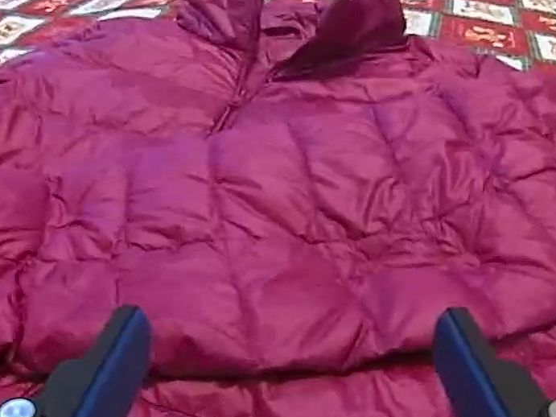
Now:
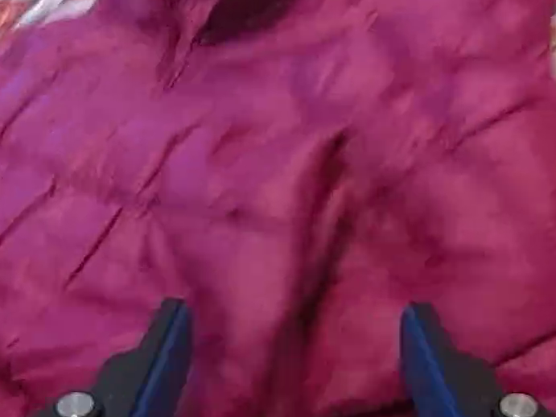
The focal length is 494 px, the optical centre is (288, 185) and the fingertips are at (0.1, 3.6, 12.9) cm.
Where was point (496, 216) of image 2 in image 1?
[533, 237]
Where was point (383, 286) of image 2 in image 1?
[448, 275]
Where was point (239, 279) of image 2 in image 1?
[314, 260]
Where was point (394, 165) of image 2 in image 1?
[456, 195]
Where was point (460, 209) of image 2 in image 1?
[507, 229]
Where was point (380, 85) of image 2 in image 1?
[445, 138]
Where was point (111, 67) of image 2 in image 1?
[188, 73]
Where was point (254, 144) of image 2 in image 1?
[344, 160]
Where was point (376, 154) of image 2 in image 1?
[442, 185]
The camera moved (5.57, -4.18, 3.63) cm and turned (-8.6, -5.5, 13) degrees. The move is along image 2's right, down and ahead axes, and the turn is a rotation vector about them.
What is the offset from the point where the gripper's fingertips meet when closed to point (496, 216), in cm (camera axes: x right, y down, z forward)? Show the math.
Match in image 1: (533, 237)
Lens distortion: significant, but it mostly cancels in the depth
Corrected for the turn = (533, 237) rotated by (8.6, 5.5, -13) degrees = (593, 99)
Shift in y = 99 − 216 = -117 px
Pixels from centre = 99 − 185 = -86 px
Depth = (focal length × move down − pixels from centre × move ahead) / shift = (494 × (-4.18) − (-86) × 3.63) / (-117) = (-2064.92 − (-312.18)) / (-117) = -1752.74 / (-117) = 15.0 cm
Right of the camera ≈ 6.8 cm
Down from the camera ≈ 1.0 cm
From the fingertips = (right, down, depth) − fingertips = (6.8, 1.0, 15.0) − (0.1, 3.6, 12.9) = (6.7, -2.6, 2.1) cm
Is that point where the fingertips would close? no
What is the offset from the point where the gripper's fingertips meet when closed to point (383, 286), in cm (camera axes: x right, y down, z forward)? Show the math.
Match in image 1: (448, 275)
Lens distortion: small
Corrected for the turn = (448, 275) rotated by (8.6, 5.5, -13) degrees = (508, 158)
Shift in y = 158 − 286 = -128 px
Pixels from centre = 158 − 185 = -27 px
Depth = (focal length × move down − pixels from centre × move ahead) / shift = (494 × (-4.18) − (-27) × 3.63) / (-128) = (-2064.92 − (-98.01)) / (-128) = -1966.91 / (-128) = 15.4 cm
Right of the camera = (x − centre x) × depth / focal length = (383 − 288) × 15.4 / 494 = 3.0 cm
Down from the camera = (y − centre y) × depth / focal length = (286 − 185) × 15.4 / 494 = 3.1 cm
From the fingertips = (right, down, depth) − fingertips = (3.0, 3.1, 15.4) − (0.1, 3.6, 12.9) = (2.9, -0.5, 2.5) cm
Is that point where the fingertips would close? no
